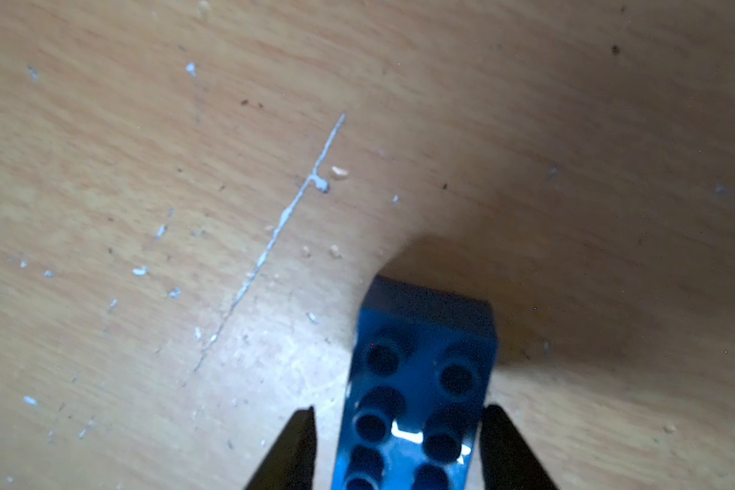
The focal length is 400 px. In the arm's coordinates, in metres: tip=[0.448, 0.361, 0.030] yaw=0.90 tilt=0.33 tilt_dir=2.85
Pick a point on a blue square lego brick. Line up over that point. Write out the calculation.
Blue square lego brick: at (425, 334)
Spot straight below the gripper: (389, 430)
Offset right in the image ≈ 0.008 m
Offset up in the image ≈ 0.024 m
Image right, in the arm's axes = (cos(yaw), sin(yaw)) = (cos(0.90), sin(0.90)) = (0.622, 0.783)
Image up, in the arm's axes = (-sin(yaw), cos(yaw)) = (-0.783, 0.622)
Move = offset right * image right + offset up * image up = 0.008 * (0.622, 0.783) + 0.024 * (-0.783, 0.622) = (-0.014, 0.021) m
Target = tip + move = (0.448, 0.361) + (-0.014, 0.021) = (0.434, 0.382) m
Distance to move = sqrt((-0.014)^2 + 0.021^2) = 0.025 m
Lined up to begin with (within 0.02 m)? 0.025 >= 0.02, so no
